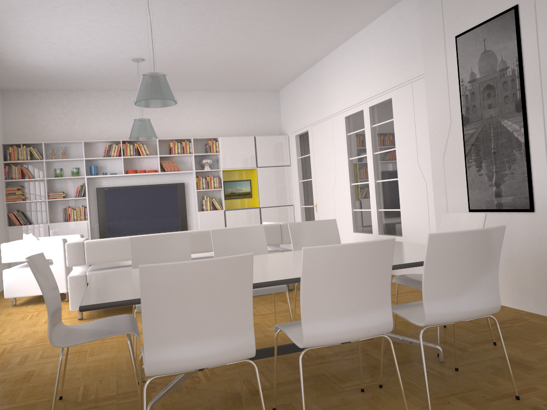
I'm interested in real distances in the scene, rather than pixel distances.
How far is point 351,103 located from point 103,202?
4.97 metres

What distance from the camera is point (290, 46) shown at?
7.36 m

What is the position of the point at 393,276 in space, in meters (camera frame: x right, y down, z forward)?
(1.62, 1.09, 6.37)

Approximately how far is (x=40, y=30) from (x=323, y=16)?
3628 millimetres

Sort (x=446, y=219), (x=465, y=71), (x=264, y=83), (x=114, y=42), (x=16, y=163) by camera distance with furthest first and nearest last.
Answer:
(x=264, y=83)
(x=16, y=163)
(x=114, y=42)
(x=465, y=71)
(x=446, y=219)

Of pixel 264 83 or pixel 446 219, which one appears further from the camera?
pixel 264 83

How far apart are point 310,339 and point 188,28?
17.0 ft

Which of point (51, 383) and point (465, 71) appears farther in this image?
point (465, 71)

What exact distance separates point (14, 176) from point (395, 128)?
21.5 feet

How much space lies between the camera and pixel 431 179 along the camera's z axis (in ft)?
18.2

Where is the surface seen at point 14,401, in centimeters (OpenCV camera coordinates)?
(-163, 130, 298)

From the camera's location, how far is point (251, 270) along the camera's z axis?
204 cm

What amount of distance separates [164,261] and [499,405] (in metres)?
2.55

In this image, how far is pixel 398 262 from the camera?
110 inches

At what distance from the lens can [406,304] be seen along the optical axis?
2.77 meters

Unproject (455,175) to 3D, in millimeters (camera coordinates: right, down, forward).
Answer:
(1895, -205, 4921)

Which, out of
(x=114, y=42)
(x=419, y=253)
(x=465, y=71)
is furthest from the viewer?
(x=114, y=42)

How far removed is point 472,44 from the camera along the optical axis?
179 inches

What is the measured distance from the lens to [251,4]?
223 inches

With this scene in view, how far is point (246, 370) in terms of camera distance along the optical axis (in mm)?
3228

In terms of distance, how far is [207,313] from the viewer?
6.55 feet

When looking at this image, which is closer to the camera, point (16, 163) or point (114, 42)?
point (114, 42)

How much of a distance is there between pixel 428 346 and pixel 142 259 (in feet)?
7.32
